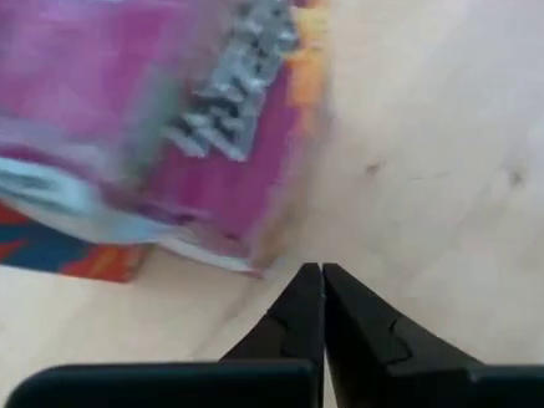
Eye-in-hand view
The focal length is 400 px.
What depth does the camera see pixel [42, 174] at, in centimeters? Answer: 6.4 centimeters from the camera.
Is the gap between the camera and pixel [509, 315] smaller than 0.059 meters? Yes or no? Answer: no
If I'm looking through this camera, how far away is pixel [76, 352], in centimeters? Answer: 16.0 centimeters or so.
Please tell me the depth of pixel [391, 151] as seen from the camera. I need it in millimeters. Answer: The depth is 155 millimeters.
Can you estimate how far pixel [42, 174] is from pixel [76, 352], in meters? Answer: My estimate is 0.122 meters.
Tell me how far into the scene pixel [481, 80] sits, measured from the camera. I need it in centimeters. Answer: Roughly 15.5 centimeters.
